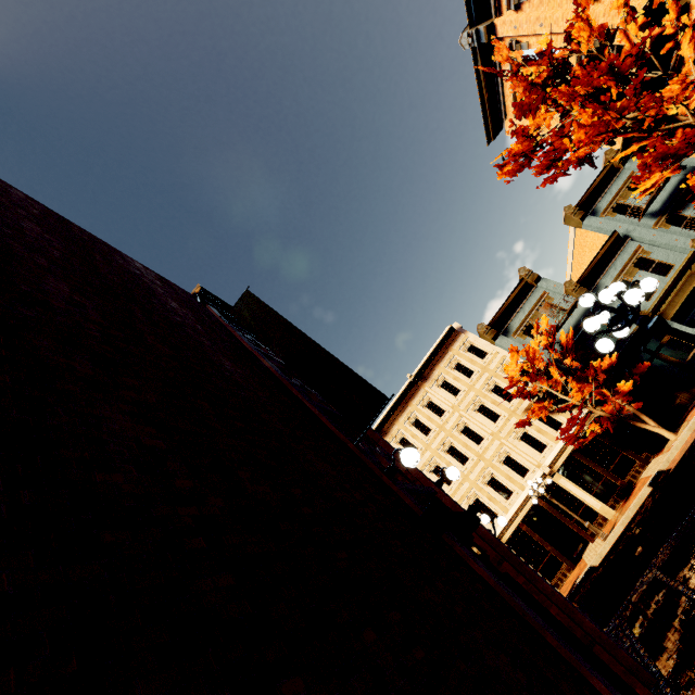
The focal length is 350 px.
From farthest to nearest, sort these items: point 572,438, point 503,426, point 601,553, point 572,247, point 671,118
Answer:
point 572,247
point 503,426
point 572,438
point 601,553
point 671,118

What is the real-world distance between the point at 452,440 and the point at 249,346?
741 inches

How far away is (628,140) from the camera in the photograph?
15727 millimetres

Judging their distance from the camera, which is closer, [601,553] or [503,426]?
[601,553]

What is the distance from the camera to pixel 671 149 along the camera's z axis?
959 centimetres

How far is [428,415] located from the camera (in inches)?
957

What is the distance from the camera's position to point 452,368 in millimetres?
24906

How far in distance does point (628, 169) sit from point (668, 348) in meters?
13.3

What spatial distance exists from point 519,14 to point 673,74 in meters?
7.70

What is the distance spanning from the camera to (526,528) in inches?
764

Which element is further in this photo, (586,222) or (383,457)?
(586,222)

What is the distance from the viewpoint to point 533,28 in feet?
48.1

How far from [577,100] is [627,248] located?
15.8m

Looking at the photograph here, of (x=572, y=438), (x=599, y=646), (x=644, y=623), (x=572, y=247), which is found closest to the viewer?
(x=599, y=646)

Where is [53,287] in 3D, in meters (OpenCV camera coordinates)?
(-2.89, -0.59, 3.42)

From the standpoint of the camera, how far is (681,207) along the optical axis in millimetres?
21469

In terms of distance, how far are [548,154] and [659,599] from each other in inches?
561

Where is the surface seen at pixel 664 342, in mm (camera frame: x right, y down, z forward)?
(17578, -271, 19297)

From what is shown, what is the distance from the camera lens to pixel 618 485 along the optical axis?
18.4 metres

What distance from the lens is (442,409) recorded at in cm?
2420

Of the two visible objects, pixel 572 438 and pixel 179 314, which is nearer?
pixel 179 314

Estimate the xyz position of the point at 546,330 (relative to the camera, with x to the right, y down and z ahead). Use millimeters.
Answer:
(11747, -992, 20484)

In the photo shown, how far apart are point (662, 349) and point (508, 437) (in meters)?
9.56
